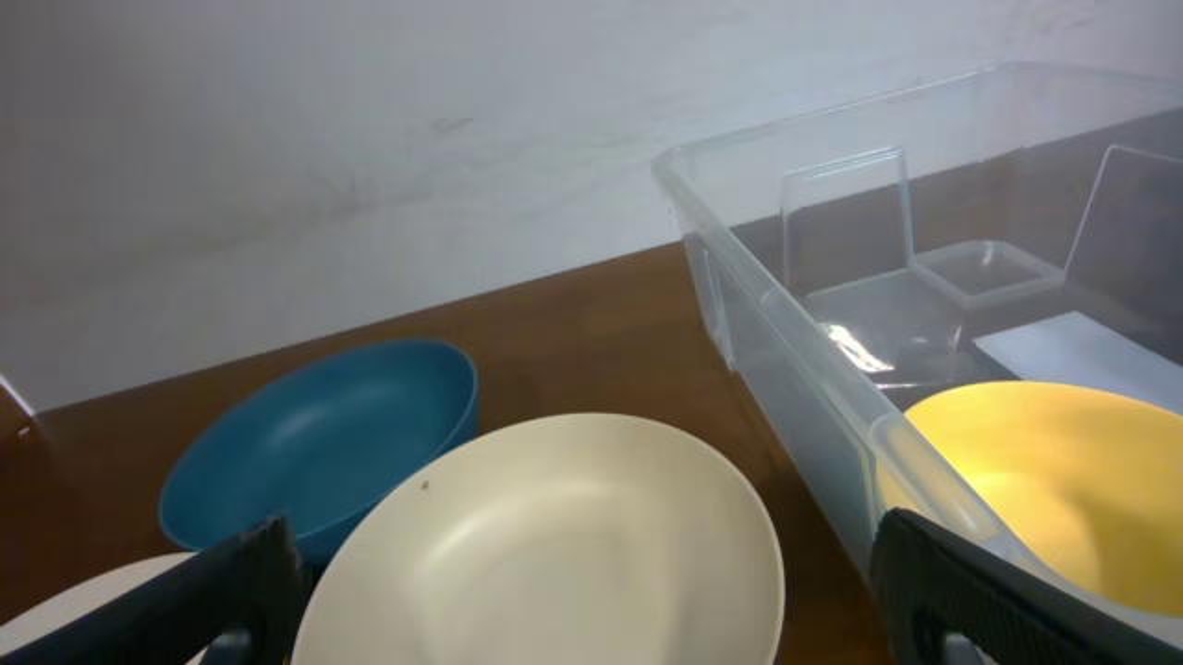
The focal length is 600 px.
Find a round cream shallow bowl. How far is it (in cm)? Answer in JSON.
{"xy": [573, 547], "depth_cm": 31.2}
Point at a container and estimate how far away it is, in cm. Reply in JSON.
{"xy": [934, 224], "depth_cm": 46.5}
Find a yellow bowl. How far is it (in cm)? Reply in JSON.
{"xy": [1065, 451], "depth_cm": 25.0}
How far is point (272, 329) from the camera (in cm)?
60.8
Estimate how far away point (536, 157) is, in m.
0.57
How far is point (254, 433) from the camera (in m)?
0.43
